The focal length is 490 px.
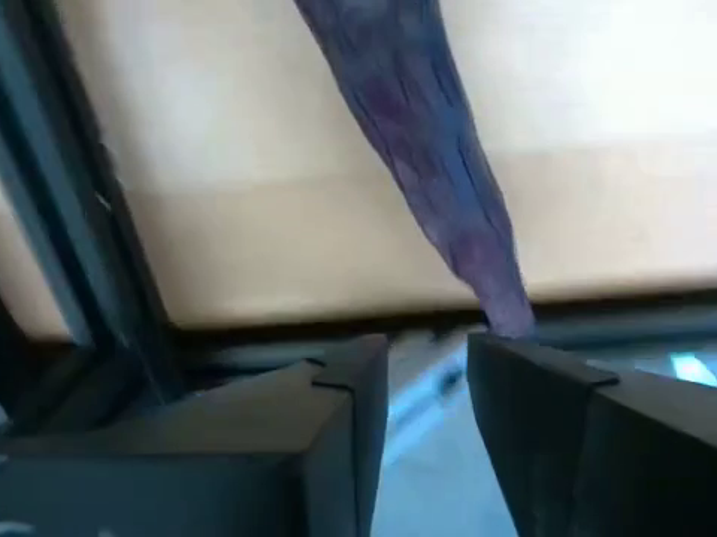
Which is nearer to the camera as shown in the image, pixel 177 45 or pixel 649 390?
pixel 649 390

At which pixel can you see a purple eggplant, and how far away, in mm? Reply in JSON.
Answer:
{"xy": [416, 134], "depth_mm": 111}

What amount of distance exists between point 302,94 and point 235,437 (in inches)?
3.95

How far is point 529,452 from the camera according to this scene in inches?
2.88

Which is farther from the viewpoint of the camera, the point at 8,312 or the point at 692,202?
the point at 8,312

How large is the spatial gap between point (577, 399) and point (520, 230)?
0.083 meters

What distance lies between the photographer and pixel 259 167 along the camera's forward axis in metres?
0.133

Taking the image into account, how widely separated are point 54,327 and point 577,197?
167mm

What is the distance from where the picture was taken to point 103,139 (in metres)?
0.132

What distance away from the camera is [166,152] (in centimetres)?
13.2

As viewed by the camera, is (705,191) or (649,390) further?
(705,191)

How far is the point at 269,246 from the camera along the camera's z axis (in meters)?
0.143

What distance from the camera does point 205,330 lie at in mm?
161

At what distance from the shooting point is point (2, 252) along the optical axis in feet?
0.487

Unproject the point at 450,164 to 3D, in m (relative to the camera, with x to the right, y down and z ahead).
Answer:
(0.022, -0.025, 0.114)

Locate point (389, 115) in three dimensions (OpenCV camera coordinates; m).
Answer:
(0.007, -0.034, 0.109)

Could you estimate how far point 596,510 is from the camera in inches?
2.23
